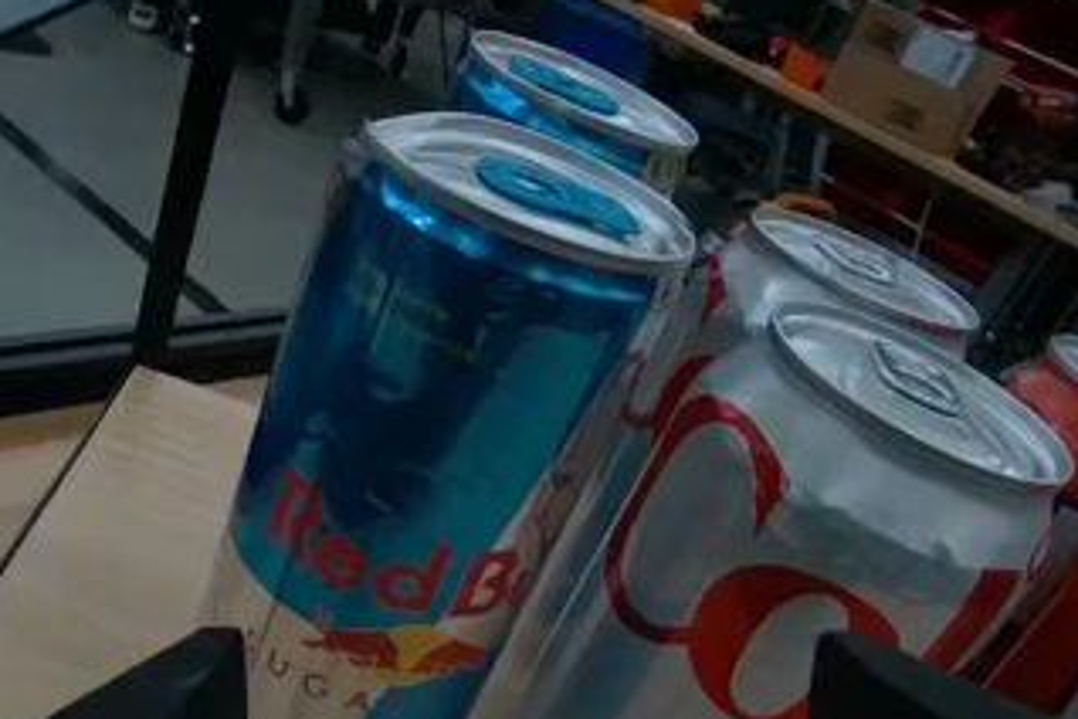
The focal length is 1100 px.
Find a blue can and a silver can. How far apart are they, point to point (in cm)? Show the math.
Blue can: pixel (432, 520), depth ≈ 16.0 cm
Silver can: pixel (788, 639), depth ≈ 17.5 cm
Difference across the image ≈ 6.0 cm
Depth difference = 17.5 - 16.0 = 1.5 cm
Total distance = sqrt(difference across the image^2 + depth difference^2) = sqrt(6.0^2 + 1.5^2) = 6.2 cm
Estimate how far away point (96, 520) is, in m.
0.28
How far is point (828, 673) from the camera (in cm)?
10.3
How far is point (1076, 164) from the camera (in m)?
2.78
